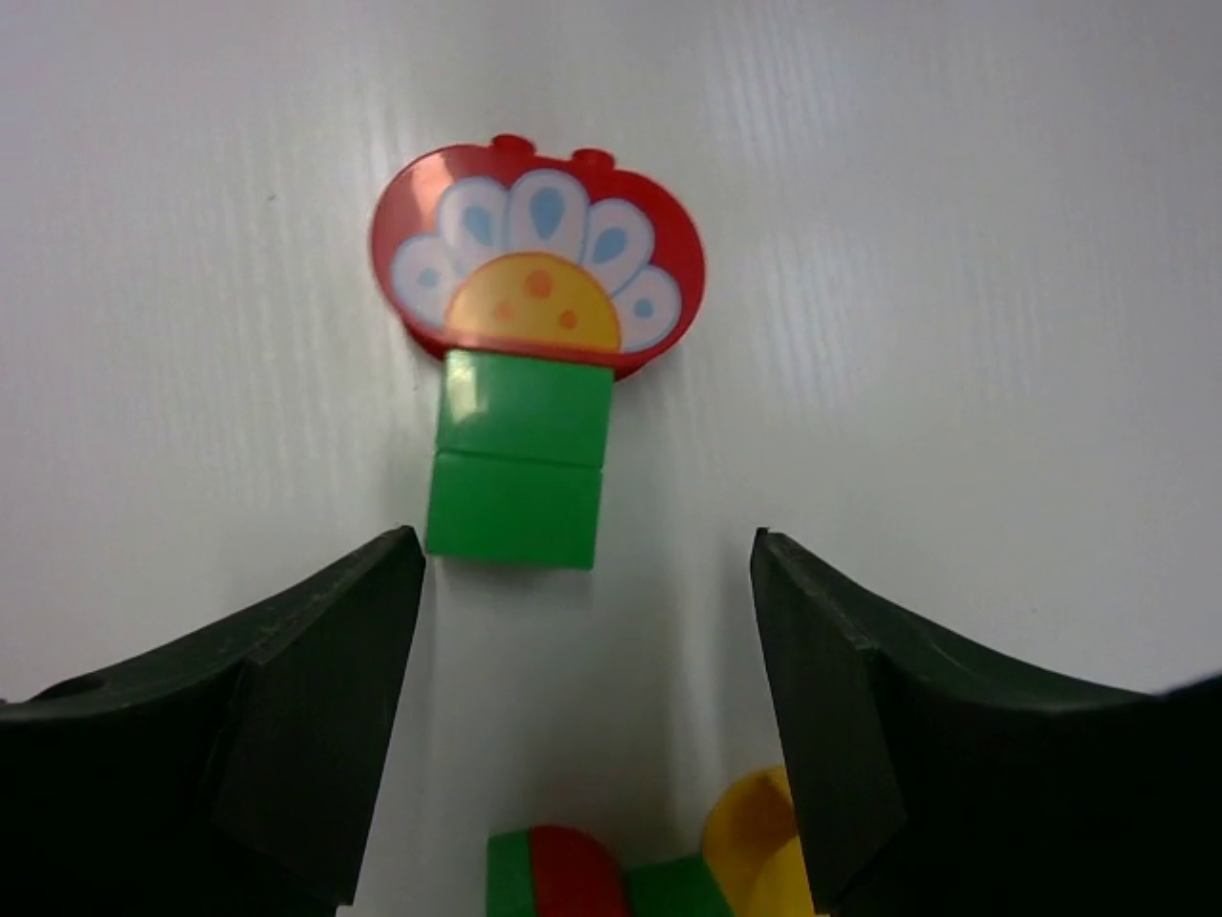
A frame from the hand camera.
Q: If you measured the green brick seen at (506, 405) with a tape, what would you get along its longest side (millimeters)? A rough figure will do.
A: 31 millimetres
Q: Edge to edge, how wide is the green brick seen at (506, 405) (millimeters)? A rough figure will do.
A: 18 millimetres
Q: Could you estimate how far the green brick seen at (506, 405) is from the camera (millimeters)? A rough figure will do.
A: 138 millimetres
